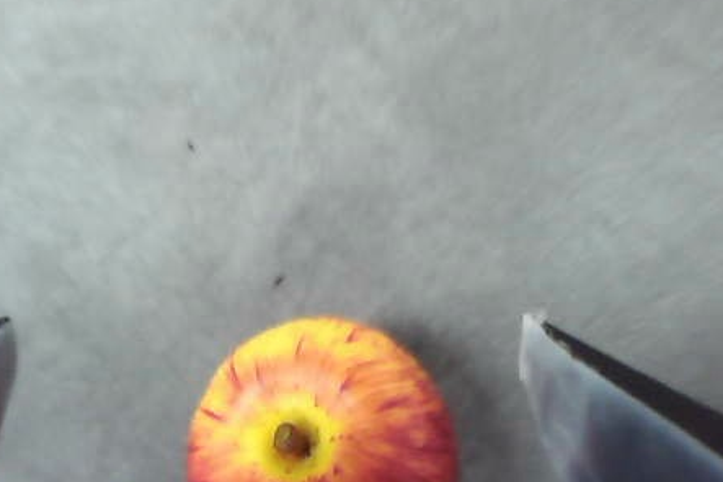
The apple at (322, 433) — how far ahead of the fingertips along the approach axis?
Around 29mm to go.
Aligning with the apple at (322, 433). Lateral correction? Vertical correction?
Correction is 11mm to the right and 45mm down.
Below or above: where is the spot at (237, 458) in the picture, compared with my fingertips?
In the picture, the spot at (237, 458) is below the fingertips.
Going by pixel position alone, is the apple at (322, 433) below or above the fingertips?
In the picture, the apple at (322, 433) is below the fingertips.
